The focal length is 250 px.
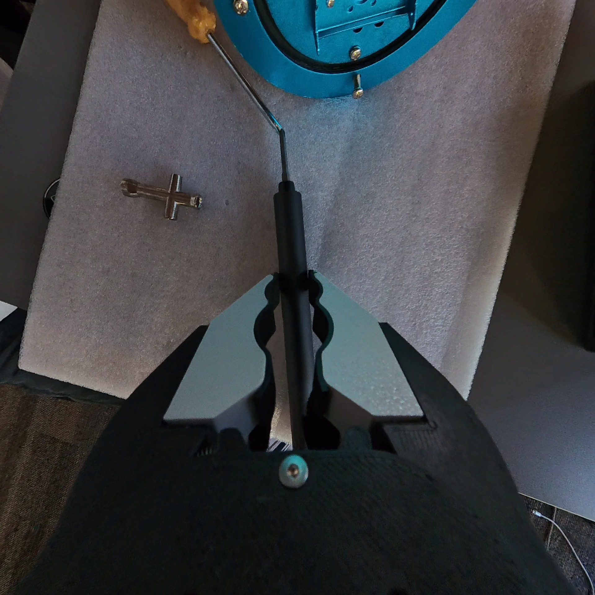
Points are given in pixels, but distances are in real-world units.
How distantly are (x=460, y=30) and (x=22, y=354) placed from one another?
341mm

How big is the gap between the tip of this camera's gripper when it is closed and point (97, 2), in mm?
215

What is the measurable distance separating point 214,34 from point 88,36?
0.272 ft

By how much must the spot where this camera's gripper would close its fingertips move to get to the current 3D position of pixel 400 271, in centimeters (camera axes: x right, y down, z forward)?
(6.5, -0.3, 0.0)

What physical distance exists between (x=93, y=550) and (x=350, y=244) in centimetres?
15.0

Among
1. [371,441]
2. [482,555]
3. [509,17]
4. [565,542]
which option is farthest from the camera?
[565,542]

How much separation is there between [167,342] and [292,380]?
0.269ft

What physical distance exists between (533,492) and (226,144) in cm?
28.9

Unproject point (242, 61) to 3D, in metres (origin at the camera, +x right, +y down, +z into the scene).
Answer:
(-0.034, -0.146, 0.155)

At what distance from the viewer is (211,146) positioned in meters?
0.155

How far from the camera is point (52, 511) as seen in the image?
0.896 m

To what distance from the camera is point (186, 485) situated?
4.8cm

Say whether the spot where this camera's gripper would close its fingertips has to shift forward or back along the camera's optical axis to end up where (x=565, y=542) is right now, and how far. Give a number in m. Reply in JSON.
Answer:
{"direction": "forward", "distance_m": 0.685}

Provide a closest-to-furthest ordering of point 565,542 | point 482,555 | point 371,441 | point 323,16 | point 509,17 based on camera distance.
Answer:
1. point 482,555
2. point 371,441
3. point 323,16
4. point 509,17
5. point 565,542

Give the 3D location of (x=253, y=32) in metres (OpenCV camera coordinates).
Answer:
(-0.019, -0.117, 0.110)

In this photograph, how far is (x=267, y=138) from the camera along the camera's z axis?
154 millimetres

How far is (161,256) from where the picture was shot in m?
0.157

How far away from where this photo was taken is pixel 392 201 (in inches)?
6.02

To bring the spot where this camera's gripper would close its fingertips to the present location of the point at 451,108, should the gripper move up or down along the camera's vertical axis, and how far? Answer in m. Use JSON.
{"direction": "up", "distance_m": 0.102}

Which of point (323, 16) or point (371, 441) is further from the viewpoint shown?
point (323, 16)

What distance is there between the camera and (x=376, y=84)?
0.146m

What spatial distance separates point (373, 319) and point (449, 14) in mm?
148

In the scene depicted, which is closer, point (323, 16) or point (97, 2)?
point (323, 16)

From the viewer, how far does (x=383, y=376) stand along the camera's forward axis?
7.5 centimetres

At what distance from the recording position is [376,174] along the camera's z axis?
0.502 ft

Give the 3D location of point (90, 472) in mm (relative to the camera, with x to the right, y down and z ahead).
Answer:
(-45, 38, 54)

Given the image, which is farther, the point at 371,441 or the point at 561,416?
the point at 561,416
